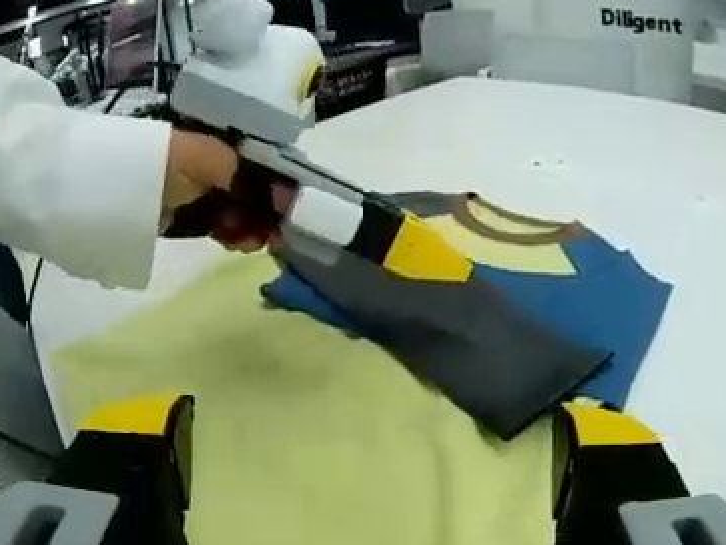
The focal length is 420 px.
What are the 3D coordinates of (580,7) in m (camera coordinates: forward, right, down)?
(1.977, 1.377, -1.587)

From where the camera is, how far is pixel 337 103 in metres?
2.278

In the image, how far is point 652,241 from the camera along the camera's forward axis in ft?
1.110

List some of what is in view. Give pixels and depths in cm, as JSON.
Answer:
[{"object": "yellow template", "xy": [331, 493], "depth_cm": 19.8}, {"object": "garment", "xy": [570, 293], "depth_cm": 29.8}]

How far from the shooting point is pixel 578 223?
37.7 centimetres

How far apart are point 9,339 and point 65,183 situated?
0.230 m

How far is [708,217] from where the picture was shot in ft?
1.155

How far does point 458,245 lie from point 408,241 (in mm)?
203

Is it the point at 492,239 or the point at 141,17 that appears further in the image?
the point at 141,17

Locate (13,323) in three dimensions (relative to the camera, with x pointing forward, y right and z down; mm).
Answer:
(311, -343, 66)

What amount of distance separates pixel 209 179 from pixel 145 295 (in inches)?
9.17

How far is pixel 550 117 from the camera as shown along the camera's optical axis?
2.331 ft

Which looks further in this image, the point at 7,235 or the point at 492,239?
the point at 492,239

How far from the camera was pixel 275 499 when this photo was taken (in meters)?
0.197

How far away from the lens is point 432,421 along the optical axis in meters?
0.228

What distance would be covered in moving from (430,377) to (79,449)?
0.689ft

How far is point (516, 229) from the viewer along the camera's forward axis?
38.8cm

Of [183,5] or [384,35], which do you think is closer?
[384,35]
